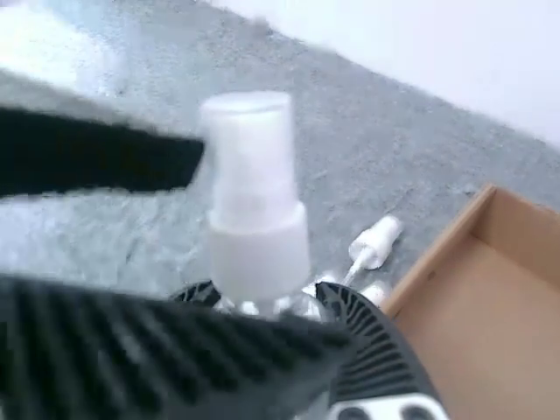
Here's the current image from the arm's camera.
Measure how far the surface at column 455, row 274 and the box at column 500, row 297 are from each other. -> 32 mm
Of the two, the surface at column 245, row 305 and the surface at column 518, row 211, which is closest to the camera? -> the surface at column 245, row 305
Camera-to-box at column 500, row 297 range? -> 271 mm
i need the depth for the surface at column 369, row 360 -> 115 mm
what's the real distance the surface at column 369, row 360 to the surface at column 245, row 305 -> 45 mm
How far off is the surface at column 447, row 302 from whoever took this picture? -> 267 mm
